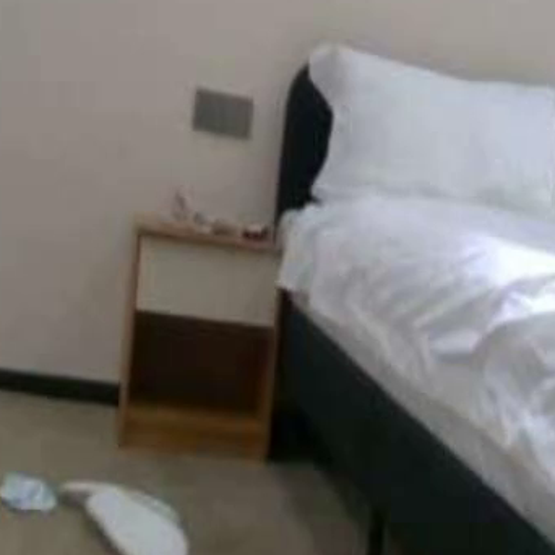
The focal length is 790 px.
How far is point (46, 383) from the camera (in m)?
2.288
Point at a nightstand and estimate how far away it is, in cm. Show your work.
Location: (200, 351)
Endpoints: (125, 331), (277, 345)
Apparent size = sqrt((277 - 125)**2 + (345 - 331)**2) = 153 px
Actual size ~ 40.7 cm
Distance = focal length * actual size / apparent size = 790 * 40.7 / 153 = 210.2 cm
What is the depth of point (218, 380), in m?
2.134
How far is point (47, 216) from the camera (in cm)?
224.7
